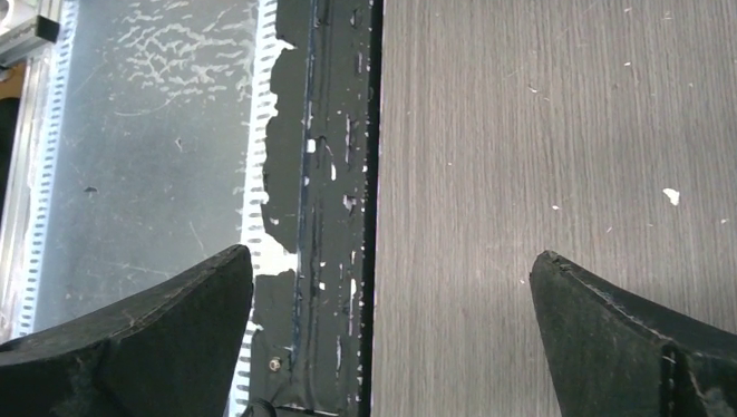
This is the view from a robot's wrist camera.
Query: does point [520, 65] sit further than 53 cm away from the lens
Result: No.
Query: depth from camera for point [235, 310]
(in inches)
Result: Approximately 5.5 in.
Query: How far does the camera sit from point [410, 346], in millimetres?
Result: Approximately 326 mm.
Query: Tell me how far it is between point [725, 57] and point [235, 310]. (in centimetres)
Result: Approximately 27.8 cm.
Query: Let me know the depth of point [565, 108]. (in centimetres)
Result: Approximately 29.1 cm.
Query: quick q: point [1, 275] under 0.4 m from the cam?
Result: No.
